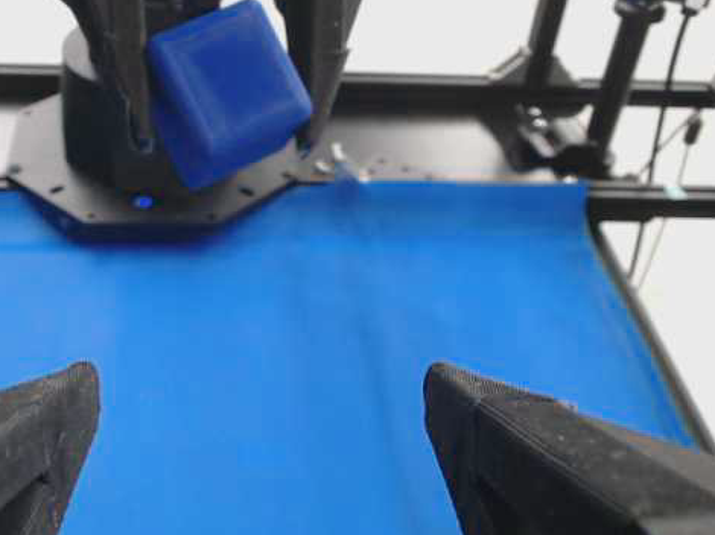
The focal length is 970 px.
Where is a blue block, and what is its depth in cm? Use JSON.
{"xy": [233, 99], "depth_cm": 36.2}
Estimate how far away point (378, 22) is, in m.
0.947
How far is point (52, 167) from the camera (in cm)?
66.9
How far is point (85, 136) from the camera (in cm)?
64.8
